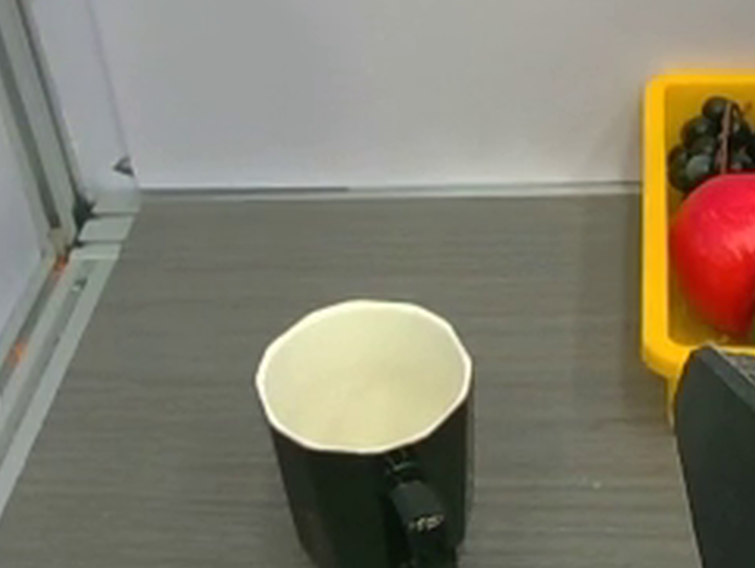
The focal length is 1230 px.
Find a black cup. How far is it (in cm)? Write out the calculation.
Pixel: (369, 388)
Edges: (276, 450), (469, 450)
Size in the image = 469 - 276 = 193 px
Actual size ≈ 7.3 cm
Distance = focal length · actual size / size in the image = 1230 · 7.3 / 193 = 46.5 cm
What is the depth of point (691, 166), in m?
0.669
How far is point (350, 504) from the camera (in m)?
0.461
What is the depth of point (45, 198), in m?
0.795
